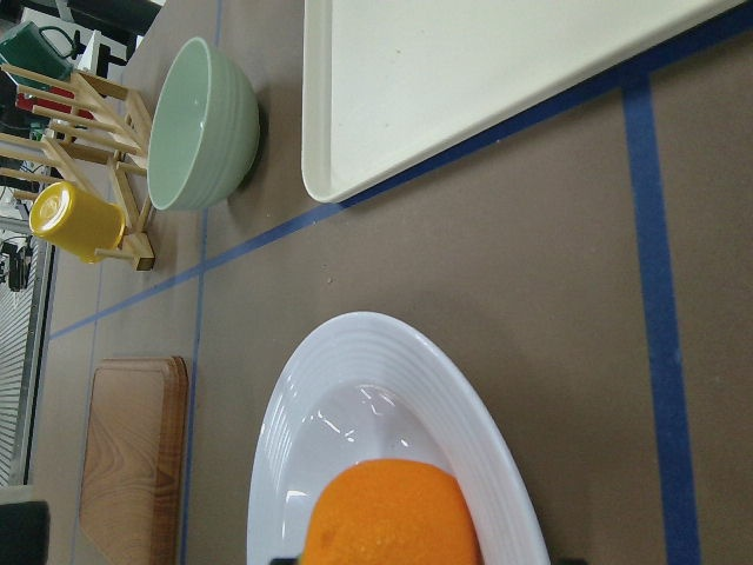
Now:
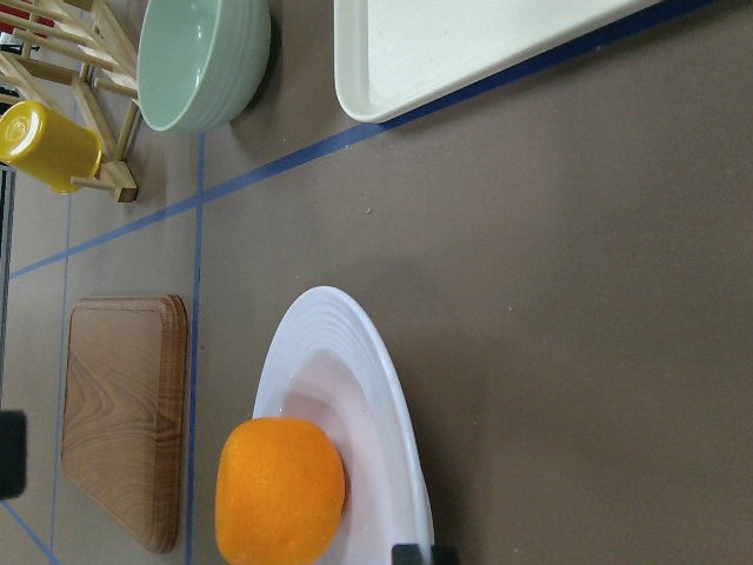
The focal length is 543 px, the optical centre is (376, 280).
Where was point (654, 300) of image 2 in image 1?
[543, 363]
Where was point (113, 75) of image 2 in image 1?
[136, 159]
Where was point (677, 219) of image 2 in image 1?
[559, 290]
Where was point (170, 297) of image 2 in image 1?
[173, 358]
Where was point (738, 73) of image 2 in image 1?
[600, 163]
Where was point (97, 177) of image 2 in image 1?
[119, 247]
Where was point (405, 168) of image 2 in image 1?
[357, 243]
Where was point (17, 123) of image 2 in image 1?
[50, 201]
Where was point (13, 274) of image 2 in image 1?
[53, 336]
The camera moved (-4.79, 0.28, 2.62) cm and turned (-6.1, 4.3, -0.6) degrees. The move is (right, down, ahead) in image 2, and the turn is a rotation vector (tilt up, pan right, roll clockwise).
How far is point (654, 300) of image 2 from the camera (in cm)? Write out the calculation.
In image 1: (543, 363)
Lens distortion: small
Without the rotation = (543, 363) rotated by (6.1, -4.3, 0.6) degrees = (497, 305)
Parallax in x = 497 − 654 = -157 px
Pixels from centre = 497 − 376 = 121 px
Depth = (focal length × move right − pixels from centre × move ahead) / parallax = (543 × (-4.79) − 121 × 2.62) / (-157) = (-2600.97 − 317.02) / (-157) = -2917.99 / (-157) = 18.6 cm
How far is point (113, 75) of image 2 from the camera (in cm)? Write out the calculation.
In image 1: (136, 159)
Lens distortion: small
Without the rotation = (136, 159) rotated by (6.1, -4.3, 0.6) degrees = (79, 88)
Parallax in x = 79 − 113 = -34 px
Pixels from centre = 79 − 376 = -297 px
Depth = (focal length × move right − pixels from centre × move ahead) / parallax = (543 × (-4.79) − (-297) × 2.62) / (-34) = (-2600.97 − (-778.14)) / (-34) = -1822.83 / (-34) = 53.6 cm
